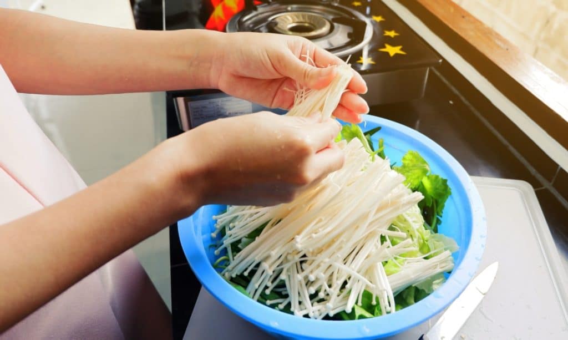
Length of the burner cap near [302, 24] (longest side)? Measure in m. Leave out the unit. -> 0.085
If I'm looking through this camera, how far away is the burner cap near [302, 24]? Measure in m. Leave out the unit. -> 0.748
